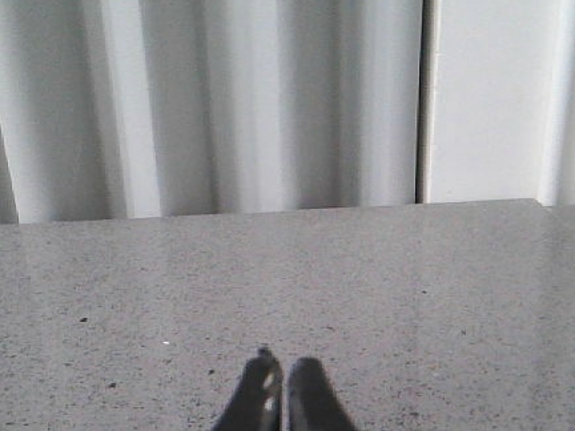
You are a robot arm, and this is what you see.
camera to the spot at column 40, row 91 distance pls
(in millimetres)
~641 mm
How far is the spot at column 521, row 261 from where the picture was taken? (in millimetres)
~542 mm
In this picture, how far from the camera is the spot at column 123, row 326? (in millimetres)
~461 mm
Distance of the spot at column 455, row 19 from the lens? (in millimetres)
~618 mm
Work out how far the spot at column 81, row 61 is from the camera's viewpoint. (in millimetres)
~635 mm
how far away is the spot at column 402, row 256 from the camera in this shot
(in millimetres)
~558 mm
Depth reading at the spot at column 401, row 250? (in millimetres)
~571 mm
